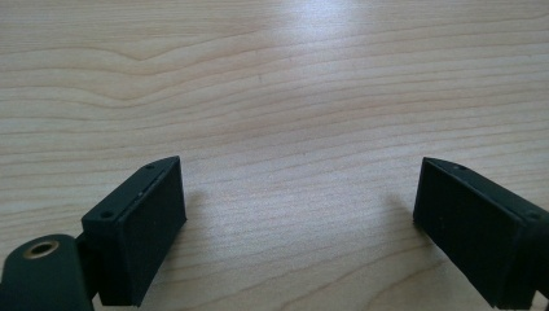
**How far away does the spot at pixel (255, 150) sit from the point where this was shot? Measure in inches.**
4.8 inches.

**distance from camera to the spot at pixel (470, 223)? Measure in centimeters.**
7.3 centimeters.

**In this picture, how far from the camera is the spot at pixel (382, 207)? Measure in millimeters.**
112 millimeters.

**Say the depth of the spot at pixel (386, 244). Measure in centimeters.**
10.7 centimeters.

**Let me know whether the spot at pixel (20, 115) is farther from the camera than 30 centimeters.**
No.

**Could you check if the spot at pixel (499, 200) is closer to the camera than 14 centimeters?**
Yes.

